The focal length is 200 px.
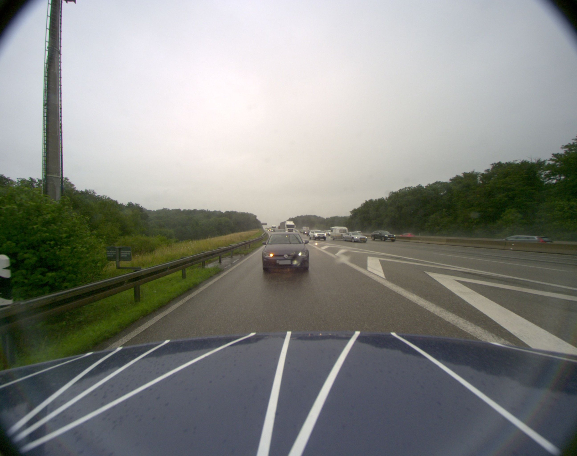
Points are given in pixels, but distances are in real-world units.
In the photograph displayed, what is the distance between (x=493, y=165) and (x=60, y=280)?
10566 centimetres

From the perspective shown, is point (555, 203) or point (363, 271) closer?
point (363, 271)

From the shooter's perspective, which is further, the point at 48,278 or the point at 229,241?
the point at 229,241

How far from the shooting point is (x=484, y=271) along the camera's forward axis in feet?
25.9

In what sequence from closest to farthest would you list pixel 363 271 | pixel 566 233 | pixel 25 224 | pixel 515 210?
pixel 25 224, pixel 363 271, pixel 566 233, pixel 515 210

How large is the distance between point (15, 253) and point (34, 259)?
19.8 inches

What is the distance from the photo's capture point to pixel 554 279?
271 inches

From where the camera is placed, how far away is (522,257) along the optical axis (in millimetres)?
13702

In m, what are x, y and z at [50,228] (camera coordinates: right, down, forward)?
(-4.03, -0.03, 3.42)

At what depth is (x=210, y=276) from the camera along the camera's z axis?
7.38 meters

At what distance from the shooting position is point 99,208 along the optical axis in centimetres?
4405

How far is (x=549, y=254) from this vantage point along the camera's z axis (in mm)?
16225

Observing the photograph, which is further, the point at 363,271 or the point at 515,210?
the point at 515,210

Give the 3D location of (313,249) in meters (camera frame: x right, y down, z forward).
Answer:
(1.96, 1.56, 16.84)

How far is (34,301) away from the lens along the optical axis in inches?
125

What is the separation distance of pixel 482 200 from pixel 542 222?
1330cm

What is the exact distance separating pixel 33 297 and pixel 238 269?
5.86m

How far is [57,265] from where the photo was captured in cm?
327

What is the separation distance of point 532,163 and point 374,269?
78474 mm

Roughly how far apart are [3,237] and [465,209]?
8873cm

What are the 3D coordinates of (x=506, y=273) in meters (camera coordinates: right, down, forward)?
(8.18, 1.61, 7.62)

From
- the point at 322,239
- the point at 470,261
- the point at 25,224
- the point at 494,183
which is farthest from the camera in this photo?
the point at 494,183

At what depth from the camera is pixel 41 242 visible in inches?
125
